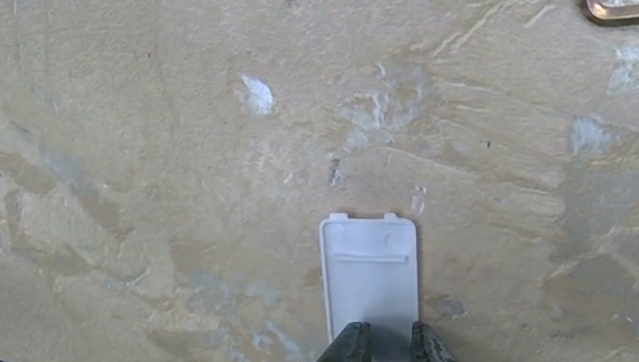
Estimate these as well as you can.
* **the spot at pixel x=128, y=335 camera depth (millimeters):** 177
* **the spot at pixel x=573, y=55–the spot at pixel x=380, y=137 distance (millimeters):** 46
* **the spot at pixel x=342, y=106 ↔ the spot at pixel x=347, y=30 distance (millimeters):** 17
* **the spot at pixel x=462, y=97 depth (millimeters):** 130
